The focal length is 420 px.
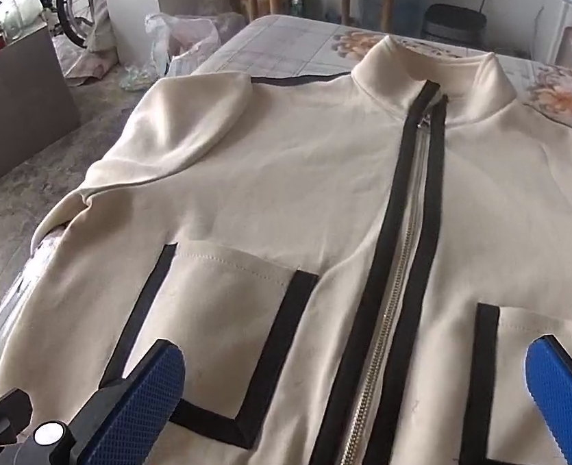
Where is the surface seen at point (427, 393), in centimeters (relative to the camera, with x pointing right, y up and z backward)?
(7.6, -9.1, -21.3)

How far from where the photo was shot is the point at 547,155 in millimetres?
340

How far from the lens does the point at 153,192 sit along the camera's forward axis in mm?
333

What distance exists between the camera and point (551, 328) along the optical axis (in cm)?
22.8

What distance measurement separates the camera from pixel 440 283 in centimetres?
26.4

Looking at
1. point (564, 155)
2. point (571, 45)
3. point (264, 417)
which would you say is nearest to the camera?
point (264, 417)

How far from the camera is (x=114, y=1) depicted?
1376mm

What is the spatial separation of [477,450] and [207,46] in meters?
1.424

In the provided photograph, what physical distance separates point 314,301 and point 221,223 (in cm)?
9.6

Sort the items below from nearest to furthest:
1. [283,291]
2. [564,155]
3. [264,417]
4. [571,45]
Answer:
[264,417] → [283,291] → [564,155] → [571,45]

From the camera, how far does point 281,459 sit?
0.653 ft

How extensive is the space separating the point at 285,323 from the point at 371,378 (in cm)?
6.3

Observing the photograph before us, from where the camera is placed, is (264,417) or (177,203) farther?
(177,203)

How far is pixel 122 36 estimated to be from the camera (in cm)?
148.0

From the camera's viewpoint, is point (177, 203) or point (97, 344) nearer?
point (97, 344)

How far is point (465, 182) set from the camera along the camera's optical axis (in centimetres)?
32.6

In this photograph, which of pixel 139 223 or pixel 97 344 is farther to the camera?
pixel 139 223

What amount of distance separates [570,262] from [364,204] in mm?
166

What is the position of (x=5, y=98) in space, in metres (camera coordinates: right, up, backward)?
(-0.901, 0.403, -1.060)

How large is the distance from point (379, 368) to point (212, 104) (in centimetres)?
29.8

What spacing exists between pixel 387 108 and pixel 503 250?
19.0cm

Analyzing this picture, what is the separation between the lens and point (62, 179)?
1132 mm

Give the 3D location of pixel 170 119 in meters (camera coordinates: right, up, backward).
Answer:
(-0.116, 0.109, -0.394)
